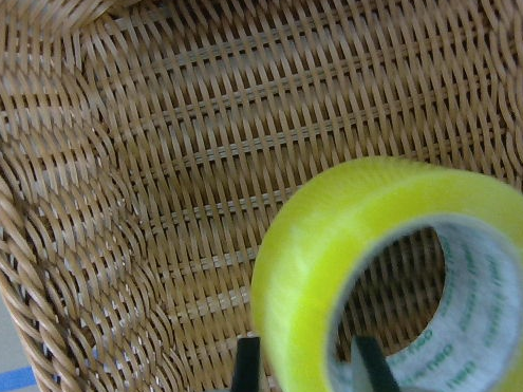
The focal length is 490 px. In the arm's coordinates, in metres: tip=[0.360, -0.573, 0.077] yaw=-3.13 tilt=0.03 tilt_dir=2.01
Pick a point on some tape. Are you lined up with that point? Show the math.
Tape: pixel (481, 353)
Spot straight below the gripper: (304, 371)
Error right in the image ~ 0.077 m
Error up in the image ~ -0.014 m, after correcting for the viewing angle (in raw pixels, the point is above the landing spot)
Image right, in the arm's axes = (cos(yaw), sin(yaw)) = (cos(-3.13), sin(-3.13)) = (-1.000, -0.012)
Image up, in the arm's axes = (-sin(yaw), cos(yaw)) = (0.012, -1.000)
Move = error right * image right + error up * image up = 0.077 * (-1.000, -0.012) + (-0.014) * (0.012, -1.000) = (-0.077, 0.013) m
Goal = tip + move = (0.360, -0.573) + (-0.077, 0.013) = (0.283, -0.560) m
Distance to move = sqrt((-0.077)**2 + 0.013**2) = 0.078 m
Lined up (within 0.02 m)? 0.078 >= 0.02, so no
